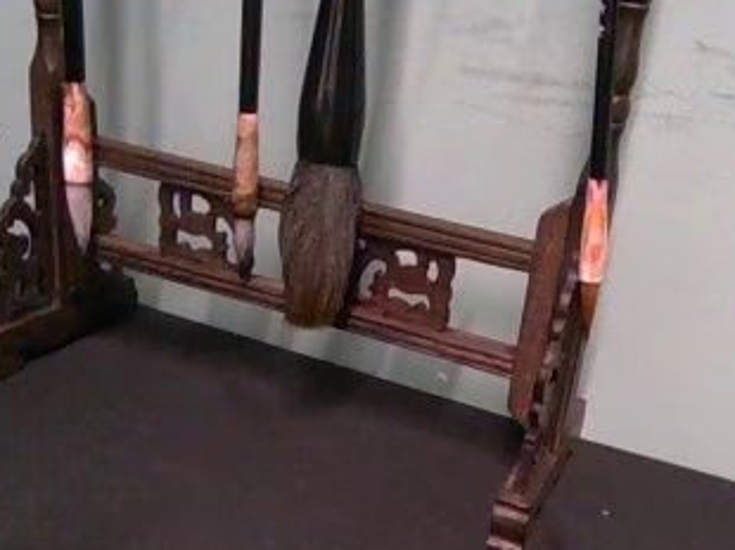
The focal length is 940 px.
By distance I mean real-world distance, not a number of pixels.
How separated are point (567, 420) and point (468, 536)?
66mm

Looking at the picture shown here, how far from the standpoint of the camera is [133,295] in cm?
51.6

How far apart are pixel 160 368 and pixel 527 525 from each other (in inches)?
8.06

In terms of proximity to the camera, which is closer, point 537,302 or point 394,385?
point 537,302

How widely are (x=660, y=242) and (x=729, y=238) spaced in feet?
0.093

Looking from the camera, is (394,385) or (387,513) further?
(394,385)

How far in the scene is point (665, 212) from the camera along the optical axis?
38.1 cm

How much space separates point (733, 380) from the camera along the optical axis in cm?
38.6

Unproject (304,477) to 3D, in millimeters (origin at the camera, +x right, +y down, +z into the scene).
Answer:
(-25, 84, 383)

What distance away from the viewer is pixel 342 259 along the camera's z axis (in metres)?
0.370

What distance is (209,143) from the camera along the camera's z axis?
484 mm

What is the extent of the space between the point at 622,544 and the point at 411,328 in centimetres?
12.2

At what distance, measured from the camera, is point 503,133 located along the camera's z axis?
0.406 metres

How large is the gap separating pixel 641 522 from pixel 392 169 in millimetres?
192

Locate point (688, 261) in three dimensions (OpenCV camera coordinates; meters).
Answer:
(0.135, -0.006, 0.382)

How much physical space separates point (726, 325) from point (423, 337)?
0.421 ft

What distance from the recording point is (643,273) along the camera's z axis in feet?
1.287

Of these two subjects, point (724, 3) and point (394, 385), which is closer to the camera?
point (724, 3)

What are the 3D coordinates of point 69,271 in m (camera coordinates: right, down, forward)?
(-0.139, -0.001, 0.457)

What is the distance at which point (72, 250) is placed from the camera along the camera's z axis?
449mm

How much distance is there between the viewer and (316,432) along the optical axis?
41.6cm
